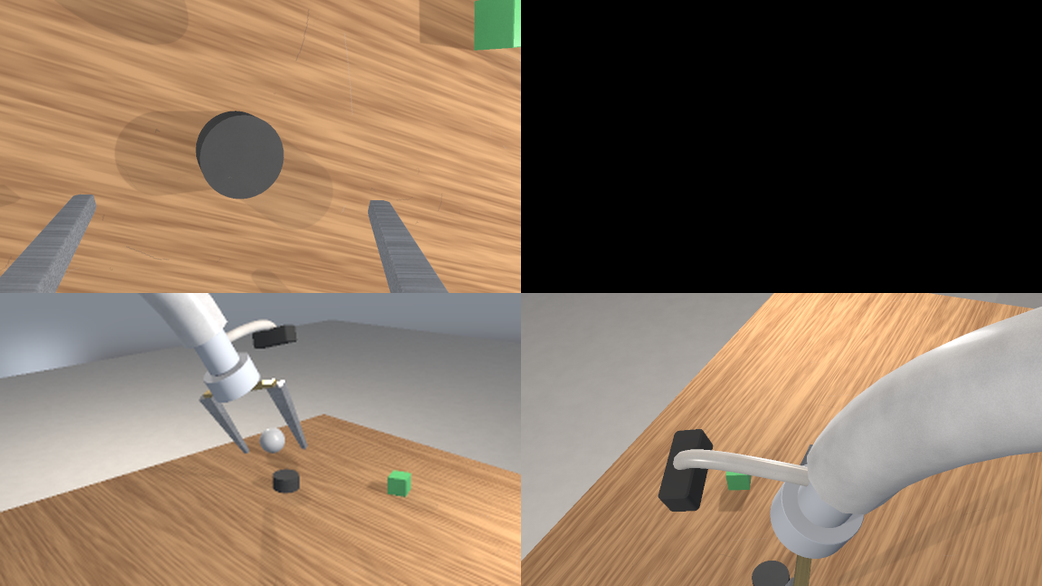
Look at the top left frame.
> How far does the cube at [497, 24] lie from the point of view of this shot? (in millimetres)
I'd say 208 millimetres.
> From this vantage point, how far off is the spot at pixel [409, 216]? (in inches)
Close to 9.3 inches.
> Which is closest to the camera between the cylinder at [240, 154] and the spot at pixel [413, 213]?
I'd say the cylinder at [240, 154].
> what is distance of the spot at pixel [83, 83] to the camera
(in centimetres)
Depth: 18.1 centimetres.
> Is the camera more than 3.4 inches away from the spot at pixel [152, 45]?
Yes.
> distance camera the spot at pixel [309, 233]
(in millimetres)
It's 222 millimetres away.
